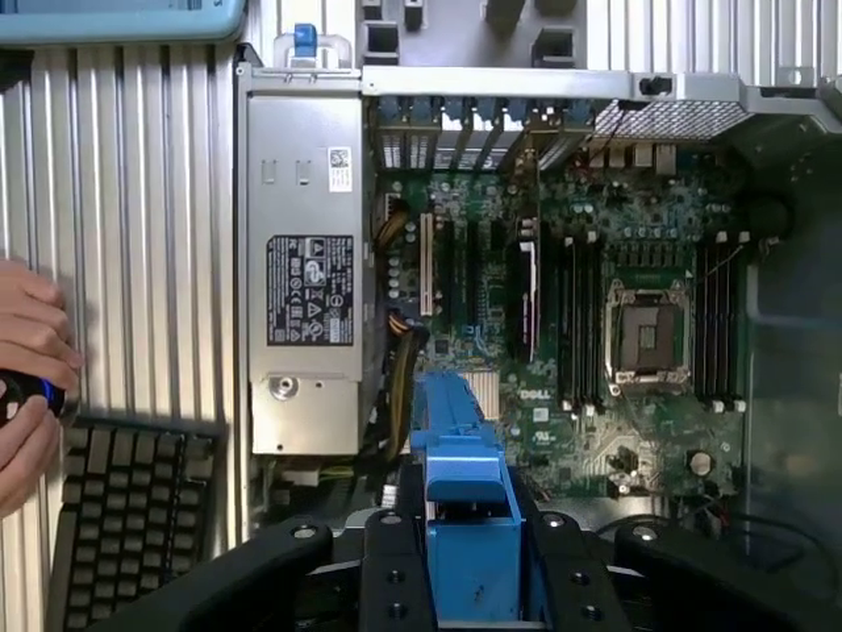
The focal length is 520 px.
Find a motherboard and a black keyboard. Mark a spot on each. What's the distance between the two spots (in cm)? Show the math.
Motherboard: pixel (576, 289), depth ~ 44.3 cm
Black keyboard: pixel (136, 512), depth ~ 43.8 cm
Difference across the image ~ 42.3 cm
Depth difference = 44.3 - 43.8 = 0.5 cm
Total distance = sqrt(difference across the image**2 + depth difference**2) = sqrt(42.3**2 + 0.5**2) = 42.3 cm
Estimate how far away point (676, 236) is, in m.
0.458
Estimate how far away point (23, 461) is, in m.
0.401
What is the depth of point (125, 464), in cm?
43.7
